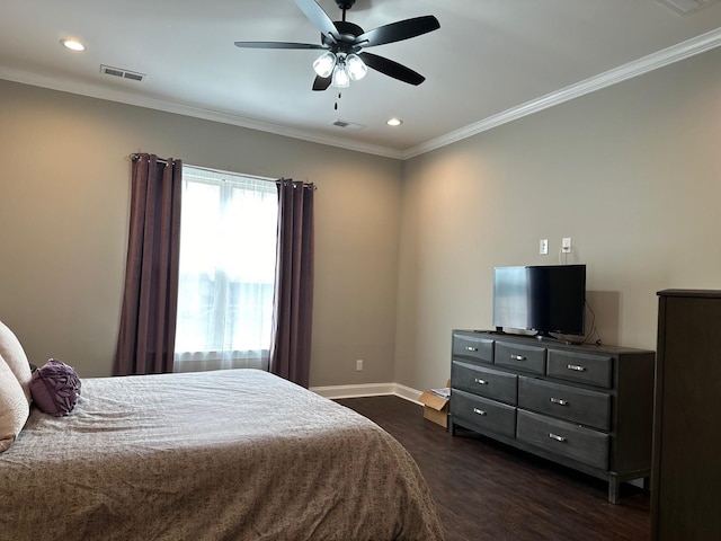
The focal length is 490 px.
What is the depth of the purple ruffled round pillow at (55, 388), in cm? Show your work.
Edge pixels: (55, 359), (55, 416)
Actual size ~ 25.5 cm
Apparent size = 416 - 359 = 57 px
Depth = focal length * actual size / apparent size = 490 * 25.5 / 57 = 219.2 cm
